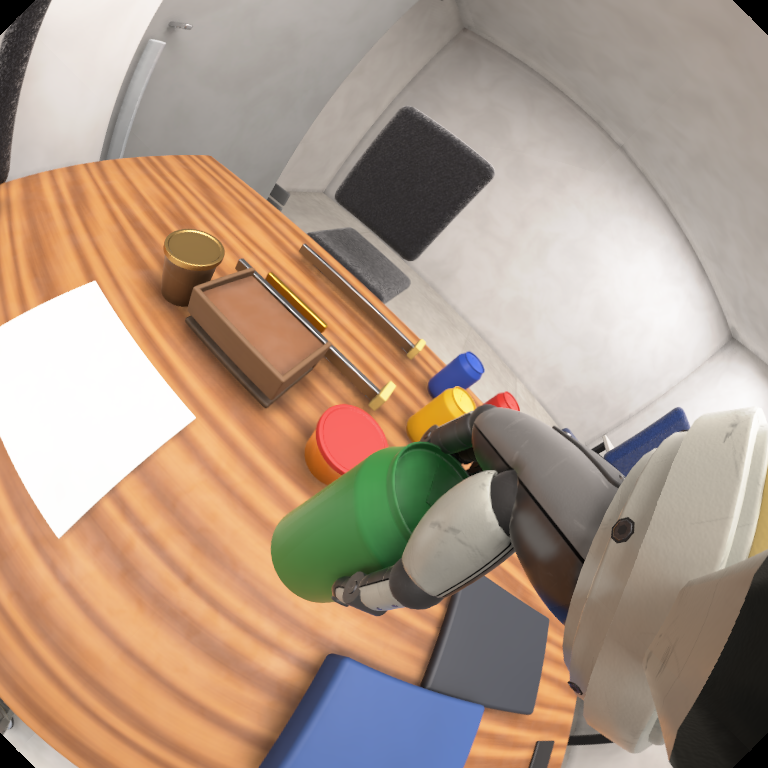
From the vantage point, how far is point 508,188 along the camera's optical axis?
253.1 centimetres

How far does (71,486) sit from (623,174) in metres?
3.878

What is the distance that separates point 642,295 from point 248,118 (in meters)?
3.724

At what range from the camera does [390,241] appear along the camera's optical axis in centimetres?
109.7

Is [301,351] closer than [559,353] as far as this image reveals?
Yes

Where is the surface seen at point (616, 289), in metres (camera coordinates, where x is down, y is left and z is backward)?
(-0.996, -2.450, -2.554)

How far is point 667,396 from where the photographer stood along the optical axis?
268.1 centimetres

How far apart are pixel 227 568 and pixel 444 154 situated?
1209mm

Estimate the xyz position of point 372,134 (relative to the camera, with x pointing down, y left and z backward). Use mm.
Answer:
(-2752, 127, -2681)

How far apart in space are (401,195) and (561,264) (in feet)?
8.252

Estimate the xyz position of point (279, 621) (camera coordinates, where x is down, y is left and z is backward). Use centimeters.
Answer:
(25.0, 11.0, -25.0)

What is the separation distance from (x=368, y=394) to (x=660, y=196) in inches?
144.36

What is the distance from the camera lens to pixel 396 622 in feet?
1.055

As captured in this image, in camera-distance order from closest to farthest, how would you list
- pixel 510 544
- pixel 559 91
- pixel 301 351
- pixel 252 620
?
1. pixel 510 544
2. pixel 252 620
3. pixel 301 351
4. pixel 559 91

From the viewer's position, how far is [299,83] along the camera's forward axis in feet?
3.428

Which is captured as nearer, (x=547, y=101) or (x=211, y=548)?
(x=211, y=548)

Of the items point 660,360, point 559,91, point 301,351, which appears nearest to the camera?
point 301,351

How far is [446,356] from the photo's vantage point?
2.569m

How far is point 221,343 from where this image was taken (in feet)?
1.195

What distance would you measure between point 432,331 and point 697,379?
3283 millimetres

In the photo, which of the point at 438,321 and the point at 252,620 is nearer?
the point at 252,620

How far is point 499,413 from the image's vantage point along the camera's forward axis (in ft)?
0.327

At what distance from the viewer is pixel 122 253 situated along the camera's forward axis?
1.173 feet
